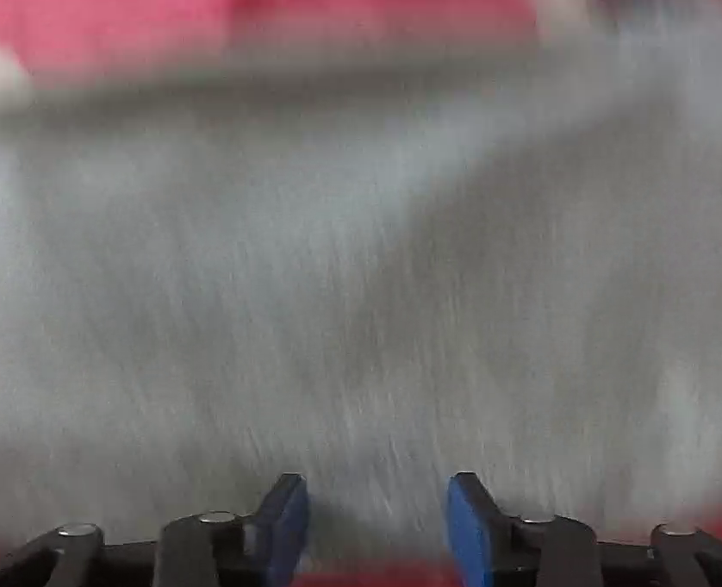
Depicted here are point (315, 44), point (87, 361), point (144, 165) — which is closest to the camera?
point (87, 361)

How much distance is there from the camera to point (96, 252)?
19.5 centimetres

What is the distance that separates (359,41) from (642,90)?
0.130 meters

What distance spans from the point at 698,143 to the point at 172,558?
262 mm

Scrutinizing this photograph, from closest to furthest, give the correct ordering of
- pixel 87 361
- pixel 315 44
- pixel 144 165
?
1. pixel 87 361
2. pixel 144 165
3. pixel 315 44

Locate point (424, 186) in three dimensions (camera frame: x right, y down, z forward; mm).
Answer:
(21, -36, 213)

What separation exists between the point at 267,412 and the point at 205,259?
5.3 cm

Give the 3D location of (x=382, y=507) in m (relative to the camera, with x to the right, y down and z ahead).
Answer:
(0.006, 0.055, 0.161)

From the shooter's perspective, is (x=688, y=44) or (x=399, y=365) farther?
(x=688, y=44)

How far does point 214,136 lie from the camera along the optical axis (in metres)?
0.229

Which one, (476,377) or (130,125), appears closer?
(476,377)

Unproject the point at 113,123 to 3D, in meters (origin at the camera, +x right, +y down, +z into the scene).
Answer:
(-0.096, -0.067, 0.232)

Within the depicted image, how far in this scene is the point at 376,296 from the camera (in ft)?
0.627

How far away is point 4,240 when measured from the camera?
0.198 m

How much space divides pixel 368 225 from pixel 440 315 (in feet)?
0.121

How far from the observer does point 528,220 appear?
0.214 meters

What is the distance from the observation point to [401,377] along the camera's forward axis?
0.180 m

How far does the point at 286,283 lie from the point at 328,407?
40 millimetres

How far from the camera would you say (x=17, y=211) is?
0.207 meters

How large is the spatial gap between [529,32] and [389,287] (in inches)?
7.07

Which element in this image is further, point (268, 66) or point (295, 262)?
point (268, 66)

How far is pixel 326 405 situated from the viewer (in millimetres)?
175

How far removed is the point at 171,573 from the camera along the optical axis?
7.5 centimetres
